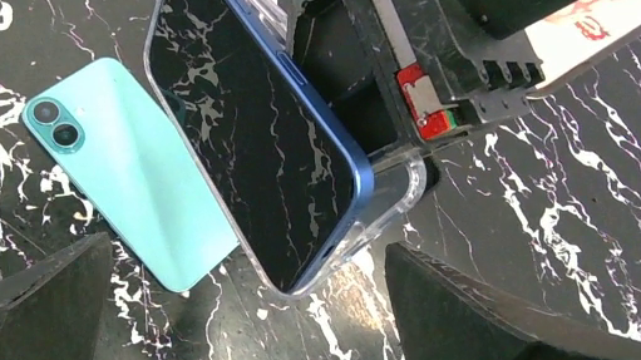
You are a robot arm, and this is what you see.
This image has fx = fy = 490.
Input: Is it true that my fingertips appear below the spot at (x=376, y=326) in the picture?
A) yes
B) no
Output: B
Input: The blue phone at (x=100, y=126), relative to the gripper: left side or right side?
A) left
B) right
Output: A
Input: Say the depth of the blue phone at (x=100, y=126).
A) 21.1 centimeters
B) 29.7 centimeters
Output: B
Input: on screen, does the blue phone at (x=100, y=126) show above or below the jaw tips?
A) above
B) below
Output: A
